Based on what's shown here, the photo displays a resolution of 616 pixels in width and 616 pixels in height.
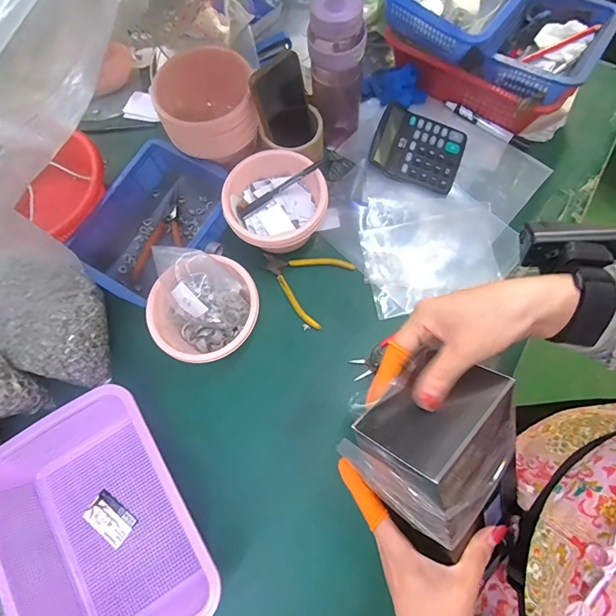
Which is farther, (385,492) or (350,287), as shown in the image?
(350,287)

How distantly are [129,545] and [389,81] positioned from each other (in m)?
0.837

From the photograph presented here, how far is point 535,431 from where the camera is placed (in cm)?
40.1

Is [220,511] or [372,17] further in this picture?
[372,17]

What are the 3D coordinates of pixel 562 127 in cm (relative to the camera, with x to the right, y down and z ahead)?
(44.8, -31.7, 69.1)

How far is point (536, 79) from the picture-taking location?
0.582 m

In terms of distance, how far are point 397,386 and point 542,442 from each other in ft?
0.624

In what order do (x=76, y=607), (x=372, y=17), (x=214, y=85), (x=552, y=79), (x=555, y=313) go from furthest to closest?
(x=372, y=17), (x=214, y=85), (x=552, y=79), (x=76, y=607), (x=555, y=313)

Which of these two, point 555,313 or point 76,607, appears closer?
point 555,313

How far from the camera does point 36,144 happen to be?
6.71 inches

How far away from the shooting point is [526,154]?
690 millimetres

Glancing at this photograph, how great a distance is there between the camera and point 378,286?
620mm

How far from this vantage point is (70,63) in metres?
0.182

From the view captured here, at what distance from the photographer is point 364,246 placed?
636 mm

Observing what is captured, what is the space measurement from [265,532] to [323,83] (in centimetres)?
65.5

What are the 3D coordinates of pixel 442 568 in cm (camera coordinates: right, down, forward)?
(10.4, 20.1, 30.2)

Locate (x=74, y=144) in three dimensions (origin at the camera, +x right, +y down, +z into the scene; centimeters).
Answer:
(-37.0, -25.9, 62.3)

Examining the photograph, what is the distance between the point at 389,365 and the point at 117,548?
47.6 centimetres

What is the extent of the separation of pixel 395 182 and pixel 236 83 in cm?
30.6

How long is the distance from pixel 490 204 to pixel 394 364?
47.4cm

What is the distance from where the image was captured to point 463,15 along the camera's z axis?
620mm

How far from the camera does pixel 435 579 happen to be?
11.76 inches

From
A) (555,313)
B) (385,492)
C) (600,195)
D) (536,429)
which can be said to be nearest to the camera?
(555,313)
